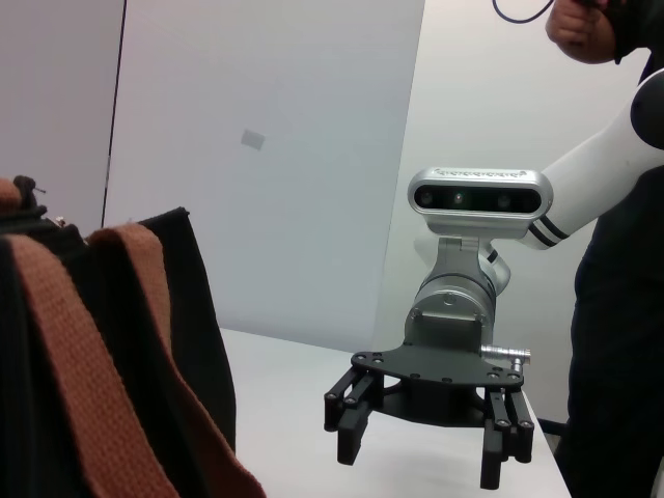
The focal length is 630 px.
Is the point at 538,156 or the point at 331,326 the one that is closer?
the point at 331,326

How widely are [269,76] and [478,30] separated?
1087 millimetres

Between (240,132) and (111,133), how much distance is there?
187mm

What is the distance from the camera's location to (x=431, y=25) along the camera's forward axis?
1.75 m

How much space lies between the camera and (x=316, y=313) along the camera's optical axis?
0.89 m

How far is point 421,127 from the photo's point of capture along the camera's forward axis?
1802 mm

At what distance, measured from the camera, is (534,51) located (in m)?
1.73

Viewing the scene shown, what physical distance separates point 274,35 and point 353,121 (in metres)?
0.15

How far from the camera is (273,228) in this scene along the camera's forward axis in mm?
879

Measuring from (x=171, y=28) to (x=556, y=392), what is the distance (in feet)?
5.26

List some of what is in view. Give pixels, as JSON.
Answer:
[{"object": "person", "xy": [623, 260]}, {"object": "bag", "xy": [105, 363]}]

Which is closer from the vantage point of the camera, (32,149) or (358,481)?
(358,481)

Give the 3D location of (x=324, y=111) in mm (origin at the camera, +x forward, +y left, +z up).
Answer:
(837, 1, 186)

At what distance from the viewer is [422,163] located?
182.0 cm

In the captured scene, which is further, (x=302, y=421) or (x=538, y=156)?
(x=538, y=156)

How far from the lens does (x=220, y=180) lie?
0.88m

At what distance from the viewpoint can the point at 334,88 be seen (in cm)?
83.0

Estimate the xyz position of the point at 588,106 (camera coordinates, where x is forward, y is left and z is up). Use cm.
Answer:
(173.8, -71.8, 39.7)
